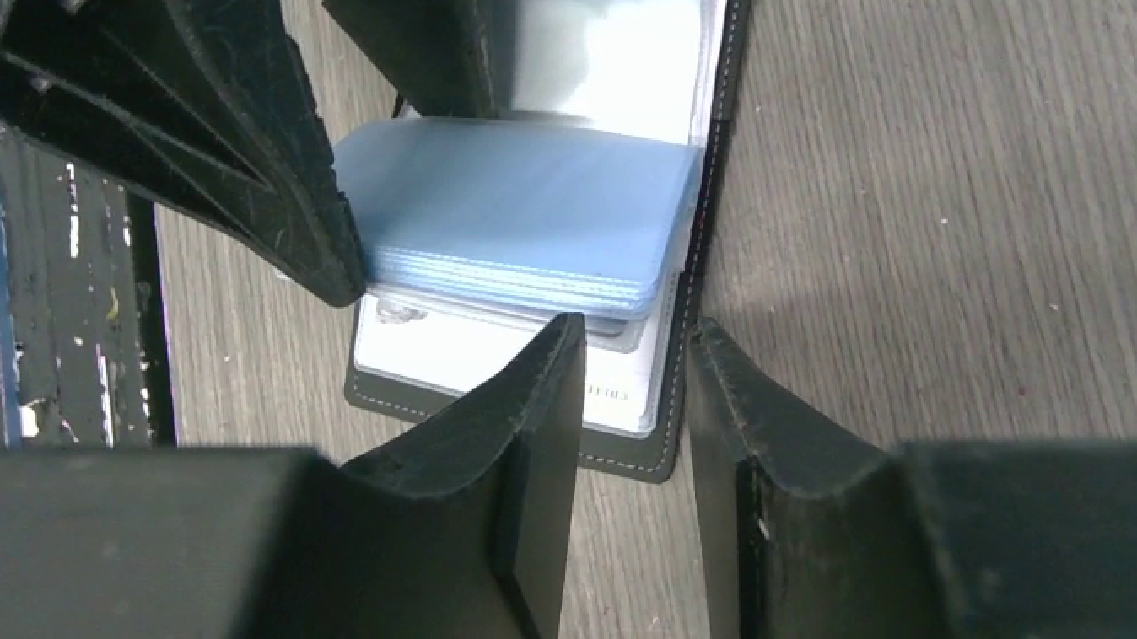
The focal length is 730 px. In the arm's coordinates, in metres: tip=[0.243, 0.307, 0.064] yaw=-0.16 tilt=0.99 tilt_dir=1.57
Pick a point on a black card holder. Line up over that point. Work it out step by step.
Black card holder: pixel (631, 457)
Going straight down, the gripper lands at: (639, 330)
Gap right in the image ≈ -0.013 m
Gap up in the image ≈ -0.035 m
Image right, in the arm's axes = (cos(yaw), sin(yaw)) = (cos(-0.16), sin(-0.16)) = (0.987, -0.159)
Image up, in the arm's axes = (-sin(yaw), cos(yaw)) = (0.159, 0.987)
Move = gap right × image right + gap up × image up = -0.013 × (0.987, -0.159) + (-0.035) × (0.159, 0.987) = (-0.018, -0.032) m
Goal = tip + move = (0.243, 0.307) + (-0.018, -0.032) = (0.225, 0.275) m
Distance to move = √((-0.018)² + (-0.032)²) = 0.037 m
Lined up already (within 0.02 m)? 0.037 ≥ 0.02, so no
